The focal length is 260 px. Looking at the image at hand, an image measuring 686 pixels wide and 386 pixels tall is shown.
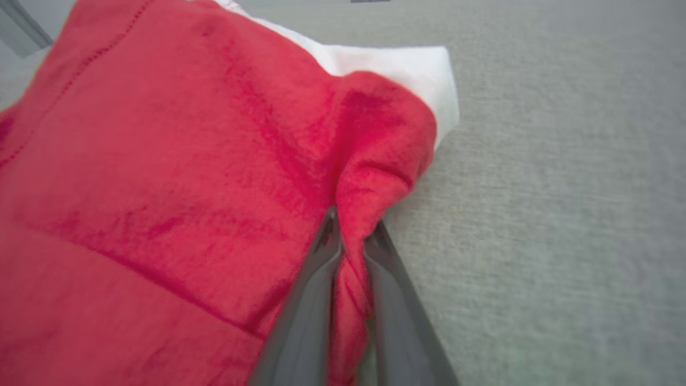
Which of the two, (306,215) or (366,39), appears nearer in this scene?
(306,215)

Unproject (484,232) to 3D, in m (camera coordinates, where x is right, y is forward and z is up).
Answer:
(0.047, 0.087, -0.014)

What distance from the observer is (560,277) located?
7.7 cm

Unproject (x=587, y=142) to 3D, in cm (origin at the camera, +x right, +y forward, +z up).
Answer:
(9.9, 10.3, 2.0)

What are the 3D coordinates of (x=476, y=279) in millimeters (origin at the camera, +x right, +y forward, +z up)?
(41, 80, -27)

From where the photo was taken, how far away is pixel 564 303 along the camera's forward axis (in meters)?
0.073

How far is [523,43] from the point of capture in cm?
14.9

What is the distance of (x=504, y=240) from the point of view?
0.085 m

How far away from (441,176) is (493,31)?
12.4 cm

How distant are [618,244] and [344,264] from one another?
0.087 m

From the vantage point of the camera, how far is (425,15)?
0.188 m

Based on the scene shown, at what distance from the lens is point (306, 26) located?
0.656 feet

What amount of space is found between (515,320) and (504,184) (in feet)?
0.154

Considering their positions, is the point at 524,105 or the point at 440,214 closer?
the point at 440,214

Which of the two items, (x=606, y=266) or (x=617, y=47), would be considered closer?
(x=606, y=266)

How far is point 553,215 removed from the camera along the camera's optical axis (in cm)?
8.8

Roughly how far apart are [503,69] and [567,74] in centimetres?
3.0

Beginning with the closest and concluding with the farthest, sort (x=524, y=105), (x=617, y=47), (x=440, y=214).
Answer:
1. (x=440, y=214)
2. (x=524, y=105)
3. (x=617, y=47)

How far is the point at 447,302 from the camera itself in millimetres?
78

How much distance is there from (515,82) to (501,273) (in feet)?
0.327

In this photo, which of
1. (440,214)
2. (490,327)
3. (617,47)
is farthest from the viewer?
(617,47)

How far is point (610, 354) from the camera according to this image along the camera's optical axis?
0.065m
